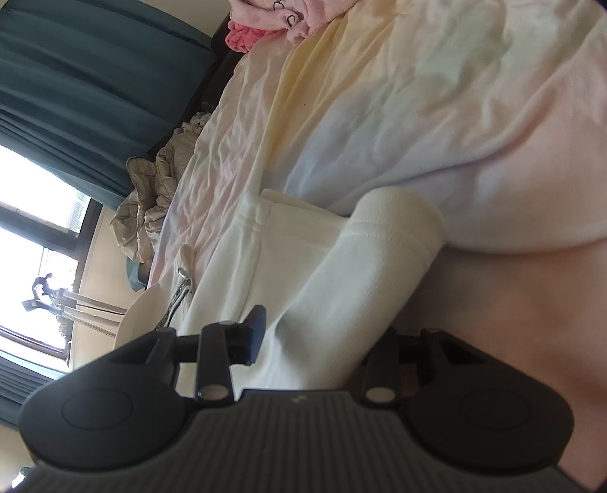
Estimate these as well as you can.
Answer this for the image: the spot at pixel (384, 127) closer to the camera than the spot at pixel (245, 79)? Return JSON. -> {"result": true}
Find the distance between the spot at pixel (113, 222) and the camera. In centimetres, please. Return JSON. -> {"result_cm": 118.6}
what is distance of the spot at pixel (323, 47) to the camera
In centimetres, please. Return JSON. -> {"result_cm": 31.8}
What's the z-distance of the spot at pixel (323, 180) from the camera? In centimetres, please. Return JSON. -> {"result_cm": 22.4}
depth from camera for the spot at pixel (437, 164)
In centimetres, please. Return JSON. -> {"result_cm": 14.3}
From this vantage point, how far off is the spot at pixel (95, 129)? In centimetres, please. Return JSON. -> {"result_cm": 118.8}
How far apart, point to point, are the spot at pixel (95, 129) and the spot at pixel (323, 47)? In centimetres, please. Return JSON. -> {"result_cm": 150.5}
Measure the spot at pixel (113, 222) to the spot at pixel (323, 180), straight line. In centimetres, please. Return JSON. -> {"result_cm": 133.9}
